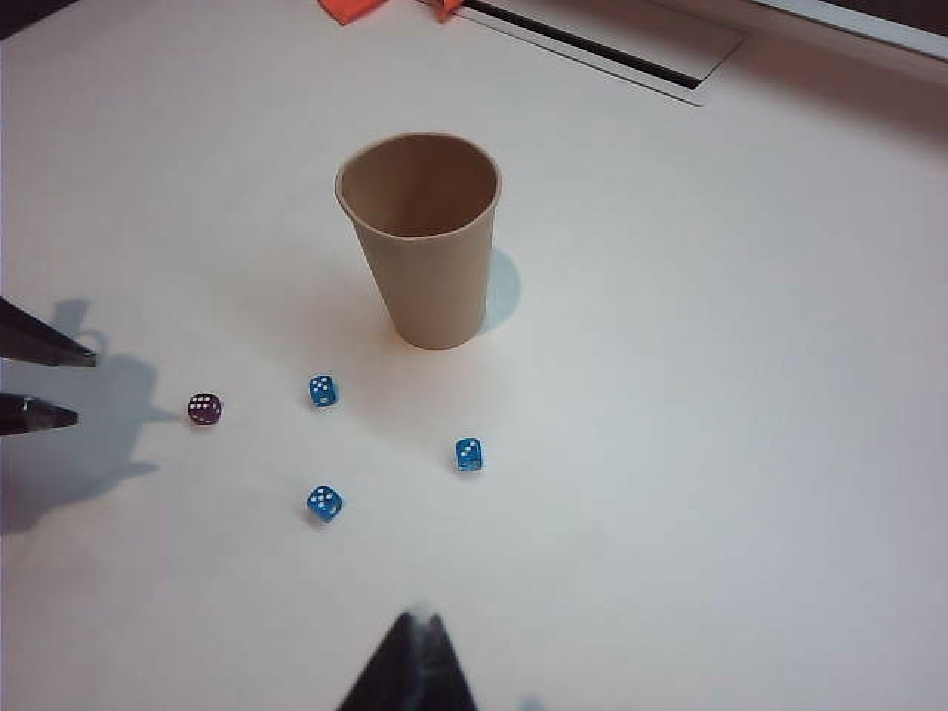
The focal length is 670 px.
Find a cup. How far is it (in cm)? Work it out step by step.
Pixel: (419, 193)
Opposite edges: (397, 137), (480, 325)
Size in pixels = sqrt((480 - 397)**2 + (325 - 137)**2) = 206 px
Physical size ~ 10.5 cm
Depth = focal length * physical size / size in pixels = 670 * 10.5 / 206 = 34.2 cm
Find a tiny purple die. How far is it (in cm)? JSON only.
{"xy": [202, 406], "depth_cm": 33.8}
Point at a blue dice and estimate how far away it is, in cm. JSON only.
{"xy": [323, 502], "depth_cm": 30.5}
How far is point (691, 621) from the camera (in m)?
0.279
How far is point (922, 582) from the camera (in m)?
0.284
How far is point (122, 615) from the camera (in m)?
0.291
